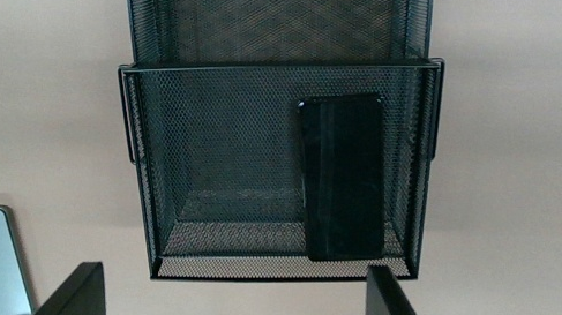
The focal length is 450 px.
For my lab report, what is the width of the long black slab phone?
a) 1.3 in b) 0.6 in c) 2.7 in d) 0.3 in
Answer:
c
